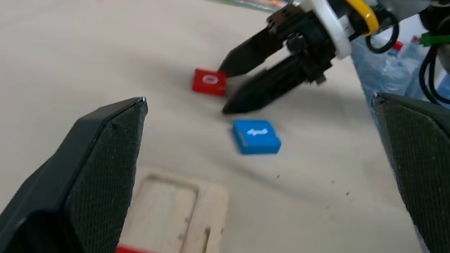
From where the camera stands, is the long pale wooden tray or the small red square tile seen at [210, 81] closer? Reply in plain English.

Between the long pale wooden tray and the small red square tile seen at [210, 81], the one closer to the camera is the long pale wooden tray.

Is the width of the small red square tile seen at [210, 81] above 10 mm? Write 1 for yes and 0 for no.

1

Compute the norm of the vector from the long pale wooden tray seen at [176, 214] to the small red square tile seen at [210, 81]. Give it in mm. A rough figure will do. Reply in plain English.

The actual distance between the long pale wooden tray seen at [176, 214] and the small red square tile seen at [210, 81] is close to 144 mm.

